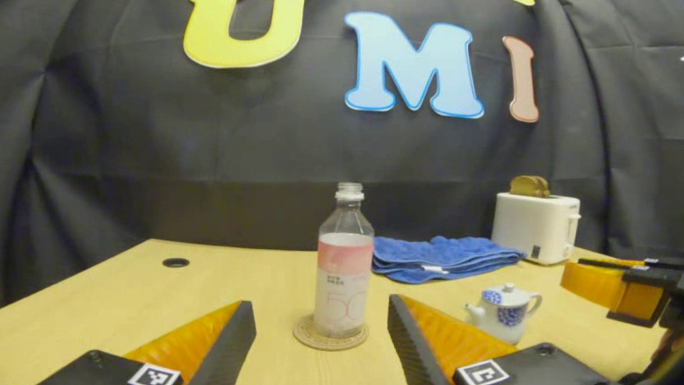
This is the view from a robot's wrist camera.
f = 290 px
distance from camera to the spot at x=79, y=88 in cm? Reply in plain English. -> Maybe 52.0 centimetres.
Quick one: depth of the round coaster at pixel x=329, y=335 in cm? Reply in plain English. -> The depth is 31.2 centimetres.
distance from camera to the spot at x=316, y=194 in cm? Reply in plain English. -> 66.8 centimetres from the camera.
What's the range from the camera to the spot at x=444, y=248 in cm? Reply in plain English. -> Close to 63.0 centimetres.
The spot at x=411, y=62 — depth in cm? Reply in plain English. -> The camera is 66.9 centimetres from the spot at x=411, y=62.
